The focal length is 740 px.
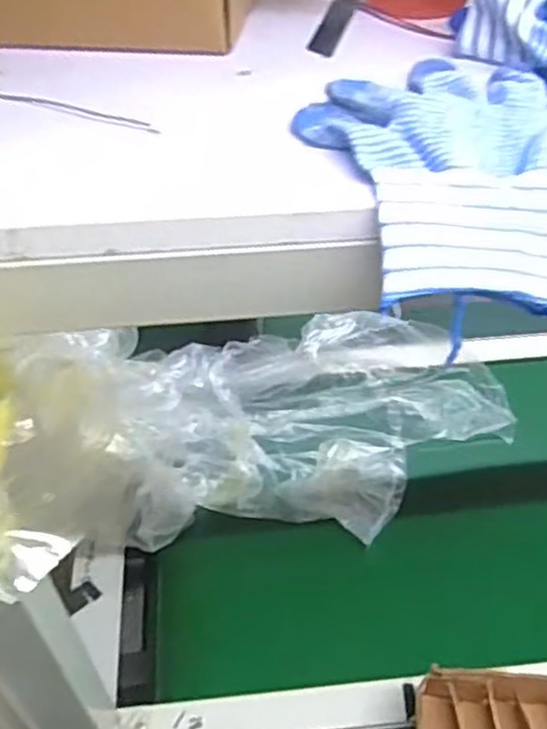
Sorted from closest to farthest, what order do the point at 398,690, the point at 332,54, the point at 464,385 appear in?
the point at 332,54 < the point at 398,690 < the point at 464,385

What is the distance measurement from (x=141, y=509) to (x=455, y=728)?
0.405m

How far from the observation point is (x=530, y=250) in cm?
31.0

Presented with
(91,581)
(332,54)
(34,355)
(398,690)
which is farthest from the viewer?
(91,581)

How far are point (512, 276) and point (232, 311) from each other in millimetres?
130

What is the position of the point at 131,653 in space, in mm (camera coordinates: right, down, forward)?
(-170, 346, 871)

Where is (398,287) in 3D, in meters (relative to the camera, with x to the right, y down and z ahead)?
(0.052, -0.032, 0.307)

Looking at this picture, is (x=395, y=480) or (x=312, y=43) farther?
(x=395, y=480)

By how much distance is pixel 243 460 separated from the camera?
842 millimetres

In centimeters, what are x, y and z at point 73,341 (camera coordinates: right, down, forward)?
(-20.2, -2.3, 75.8)

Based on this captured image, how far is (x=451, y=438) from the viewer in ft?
2.859

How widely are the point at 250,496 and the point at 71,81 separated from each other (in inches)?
19.93

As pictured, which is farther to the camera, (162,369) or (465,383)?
(465,383)

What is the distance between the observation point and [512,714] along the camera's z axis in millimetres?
598

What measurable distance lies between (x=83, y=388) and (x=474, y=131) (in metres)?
0.508

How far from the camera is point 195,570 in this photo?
31.42 inches

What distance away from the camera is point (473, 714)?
60.4cm

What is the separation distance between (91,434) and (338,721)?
362 mm

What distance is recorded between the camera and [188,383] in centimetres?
85.8

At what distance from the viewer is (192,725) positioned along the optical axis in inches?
25.60

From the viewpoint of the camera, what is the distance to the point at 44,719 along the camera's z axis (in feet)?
1.871

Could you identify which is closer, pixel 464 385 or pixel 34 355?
pixel 34 355
